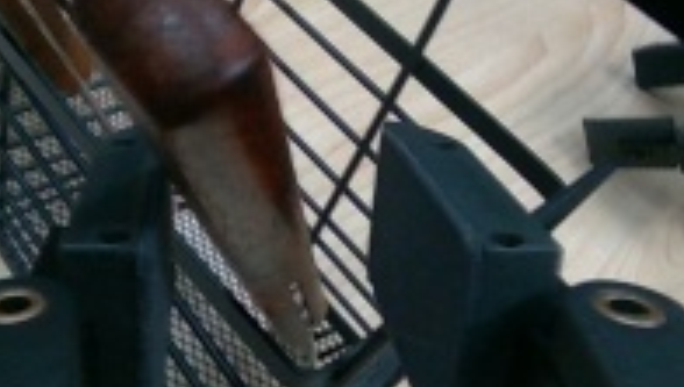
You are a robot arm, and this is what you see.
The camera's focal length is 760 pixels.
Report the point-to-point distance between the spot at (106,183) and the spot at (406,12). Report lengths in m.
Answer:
Best guess: 0.351 meters.
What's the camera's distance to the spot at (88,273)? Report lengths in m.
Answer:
I'd say 0.074 meters.
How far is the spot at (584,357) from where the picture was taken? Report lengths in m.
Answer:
0.074 meters.
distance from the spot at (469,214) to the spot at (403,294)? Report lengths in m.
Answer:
Just about 0.018 meters.
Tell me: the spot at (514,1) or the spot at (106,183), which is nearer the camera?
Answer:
The spot at (106,183), I think.
